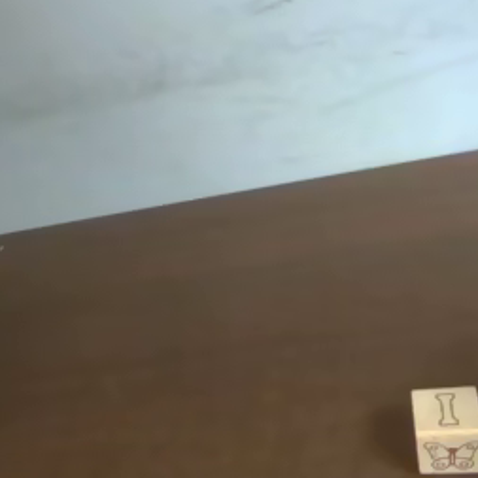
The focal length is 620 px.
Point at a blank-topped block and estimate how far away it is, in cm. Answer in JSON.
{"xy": [448, 420], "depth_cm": 27.7}
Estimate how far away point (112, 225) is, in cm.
62.6
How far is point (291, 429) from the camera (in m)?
0.332
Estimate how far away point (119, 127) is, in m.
0.604
